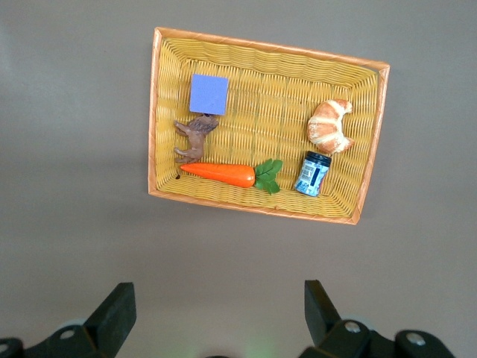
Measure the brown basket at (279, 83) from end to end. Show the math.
Actual size ≈ 39.1 cm
Opposite edges: (150, 111), (376, 145)
Size in the image = √((376 − 150)² + (145 − 111)²) = 229 px
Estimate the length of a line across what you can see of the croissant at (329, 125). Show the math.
Actual size ≈ 9.4 cm
Opposite edges: (328, 100), (331, 153)
Size in the image = √((331 − 328)² + (153 − 100)²) = 53 px
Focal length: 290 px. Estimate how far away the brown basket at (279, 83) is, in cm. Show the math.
Distance = focal length × actual size ÷ size in the image = 290 × 39.1 ÷ 229 = 49.5 cm
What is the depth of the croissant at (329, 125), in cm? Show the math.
Distance = focal length × actual size ÷ size in the image = 290 × 9.4 ÷ 53 = 51.4 cm
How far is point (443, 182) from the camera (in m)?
0.576
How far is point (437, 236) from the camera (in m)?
0.601
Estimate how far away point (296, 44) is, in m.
0.522
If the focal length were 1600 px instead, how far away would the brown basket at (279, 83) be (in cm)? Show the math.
Distance = focal length × actual size ÷ size in the image = 1600 × 39.1 ÷ 229 = 273.2 cm
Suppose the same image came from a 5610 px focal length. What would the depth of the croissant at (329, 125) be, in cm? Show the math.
Distance = focal length × actual size ÷ size in the image = 5610 × 9.4 ÷ 53 = 995.0 cm
